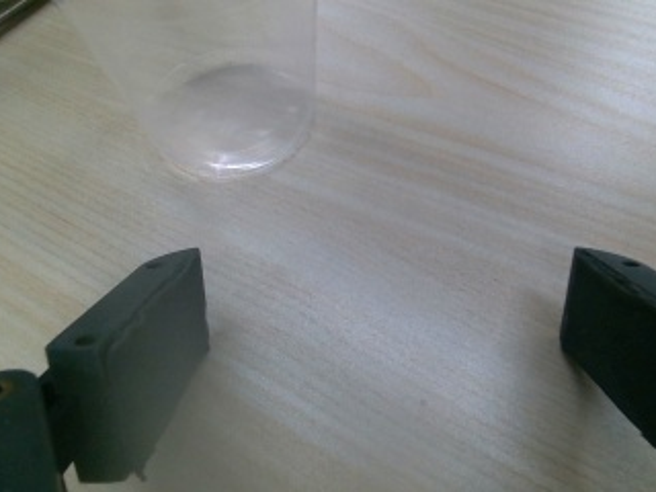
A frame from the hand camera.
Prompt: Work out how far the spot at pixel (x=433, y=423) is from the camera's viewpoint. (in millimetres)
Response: 95 mm

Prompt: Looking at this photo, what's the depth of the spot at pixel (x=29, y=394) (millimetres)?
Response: 56 mm

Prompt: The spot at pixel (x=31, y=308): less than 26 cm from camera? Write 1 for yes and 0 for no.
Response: 1

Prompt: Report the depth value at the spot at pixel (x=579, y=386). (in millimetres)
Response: 97 mm

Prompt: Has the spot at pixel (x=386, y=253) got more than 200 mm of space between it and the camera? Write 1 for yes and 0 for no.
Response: 0

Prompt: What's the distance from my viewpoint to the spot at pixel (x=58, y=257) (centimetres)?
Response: 11.8 cm

